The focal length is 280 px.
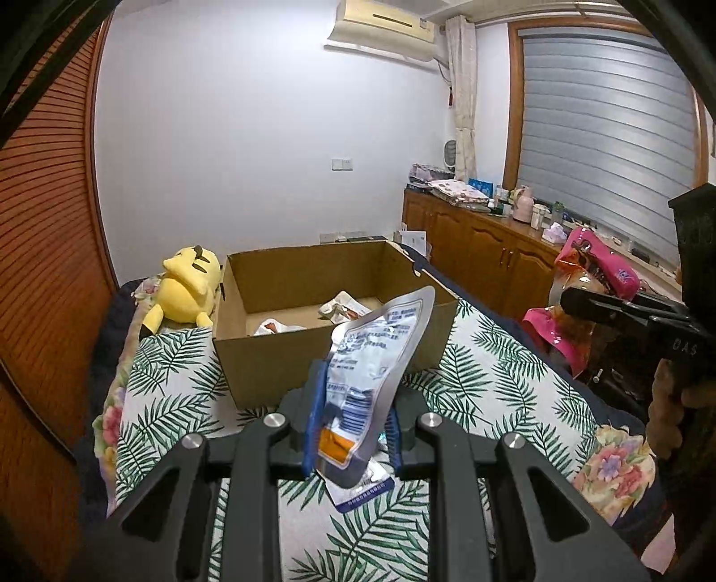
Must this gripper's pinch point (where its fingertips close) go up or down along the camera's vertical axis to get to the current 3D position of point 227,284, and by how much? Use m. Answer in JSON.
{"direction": "up", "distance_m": 0.053}

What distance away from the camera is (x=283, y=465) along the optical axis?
6.6 cm

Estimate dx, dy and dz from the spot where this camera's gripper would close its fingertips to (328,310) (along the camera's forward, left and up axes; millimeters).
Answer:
(373, 49, 9)

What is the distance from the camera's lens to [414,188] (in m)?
2.163

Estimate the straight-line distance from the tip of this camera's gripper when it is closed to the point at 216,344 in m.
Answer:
0.188

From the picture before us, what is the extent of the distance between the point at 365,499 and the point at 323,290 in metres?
0.385

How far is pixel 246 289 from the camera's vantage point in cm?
47.7

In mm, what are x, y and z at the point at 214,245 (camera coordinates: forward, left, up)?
(1864, 1070, 389)

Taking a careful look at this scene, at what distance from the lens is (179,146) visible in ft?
4.559

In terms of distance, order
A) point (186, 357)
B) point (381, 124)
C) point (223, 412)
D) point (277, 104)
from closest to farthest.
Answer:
point (223, 412)
point (186, 357)
point (277, 104)
point (381, 124)

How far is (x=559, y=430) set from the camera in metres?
0.285

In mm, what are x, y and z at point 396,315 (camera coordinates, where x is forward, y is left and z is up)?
(115, -17, -8)

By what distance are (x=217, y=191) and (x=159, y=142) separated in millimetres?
612

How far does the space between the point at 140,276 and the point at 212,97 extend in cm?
144.7

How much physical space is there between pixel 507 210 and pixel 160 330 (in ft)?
6.800

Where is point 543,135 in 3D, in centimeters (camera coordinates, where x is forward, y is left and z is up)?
(134.3, -132.1, 113.2)

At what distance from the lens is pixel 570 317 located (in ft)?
0.469

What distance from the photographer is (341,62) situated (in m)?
1.511

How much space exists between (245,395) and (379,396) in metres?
0.268

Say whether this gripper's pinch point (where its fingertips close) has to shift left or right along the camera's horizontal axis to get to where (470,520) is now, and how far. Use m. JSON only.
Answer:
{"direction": "right", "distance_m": 0.025}

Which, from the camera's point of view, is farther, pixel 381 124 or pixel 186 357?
pixel 381 124

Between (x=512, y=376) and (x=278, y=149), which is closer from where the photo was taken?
(x=512, y=376)

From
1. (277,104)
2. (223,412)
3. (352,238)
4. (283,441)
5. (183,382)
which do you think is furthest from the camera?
(352,238)

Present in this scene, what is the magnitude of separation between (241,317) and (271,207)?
1.696 meters

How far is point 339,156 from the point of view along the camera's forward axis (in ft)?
6.317

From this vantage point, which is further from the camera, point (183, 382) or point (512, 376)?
point (512, 376)

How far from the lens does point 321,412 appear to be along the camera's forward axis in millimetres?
94
